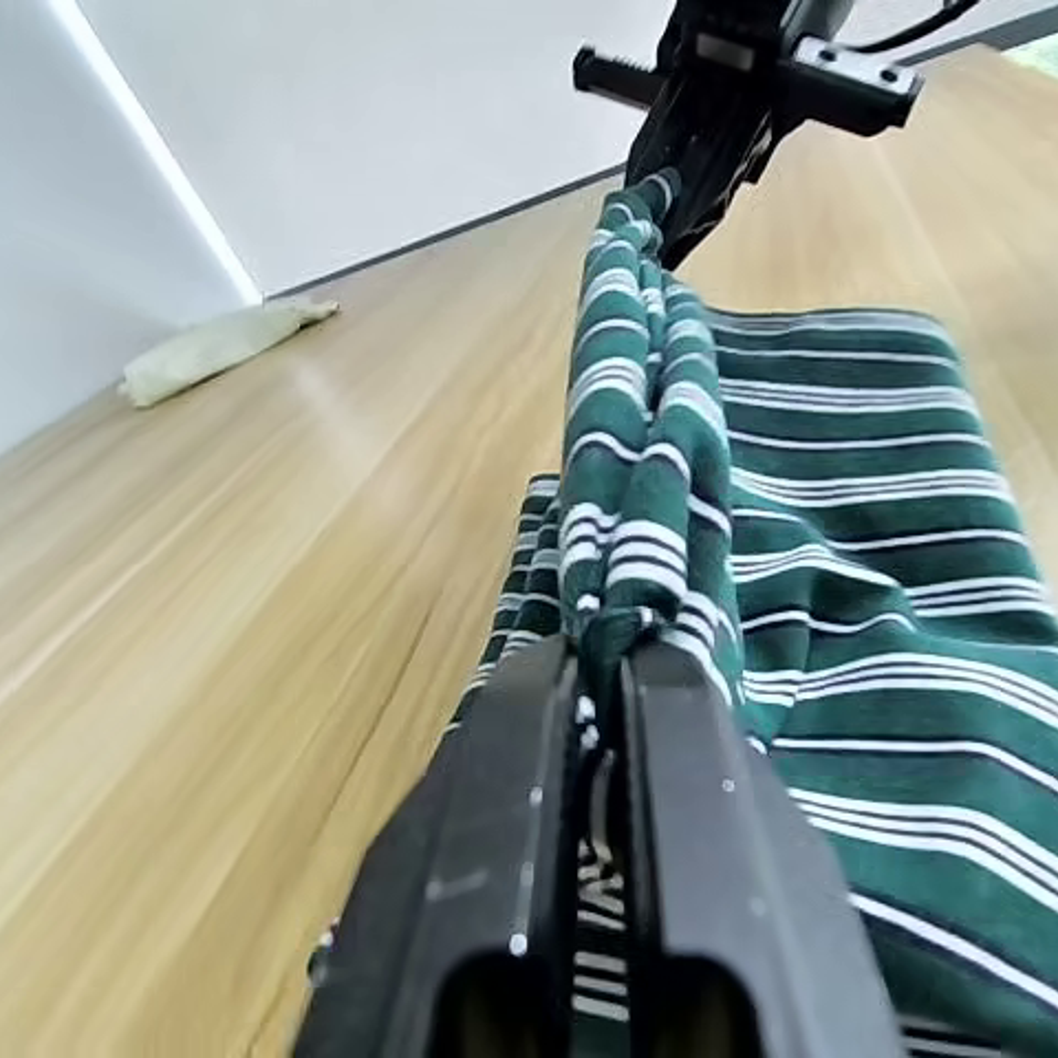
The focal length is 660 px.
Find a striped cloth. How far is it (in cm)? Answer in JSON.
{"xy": [933, 770], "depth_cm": 11.0}
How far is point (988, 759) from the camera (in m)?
0.109
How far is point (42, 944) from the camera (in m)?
0.181
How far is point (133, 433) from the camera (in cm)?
56.8
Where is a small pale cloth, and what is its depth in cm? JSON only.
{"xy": [221, 342], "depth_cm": 65.5}
